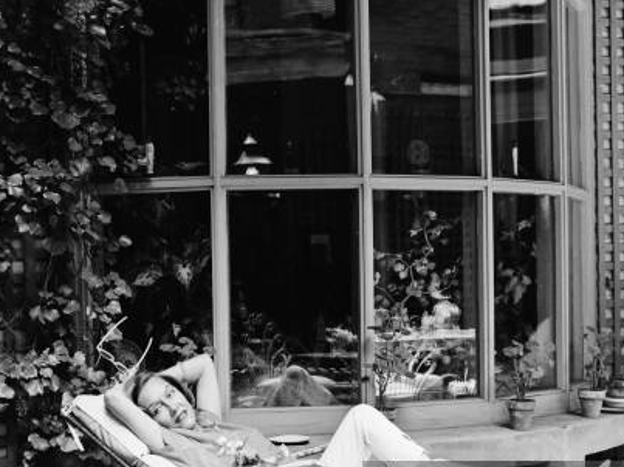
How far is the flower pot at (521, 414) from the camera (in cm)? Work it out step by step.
Opposite edges: (521, 398), (521, 430)
True span ≈ 15.3 cm
Span in pixels = 430 - 398 = 32 px
Focal length ≈ 1250 px
Depth = focal length · true span / span in pixels = 1250 · 15.3 / 32 = 597.7 cm
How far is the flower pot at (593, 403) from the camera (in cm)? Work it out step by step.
Opposite edges: (591, 389), (591, 418)
True span ≈ 14.7 cm
Span in pixels = 418 - 389 = 29 px
Depth = focal length · true span / span in pixels = 1250 · 14.7 / 29 = 633.6 cm
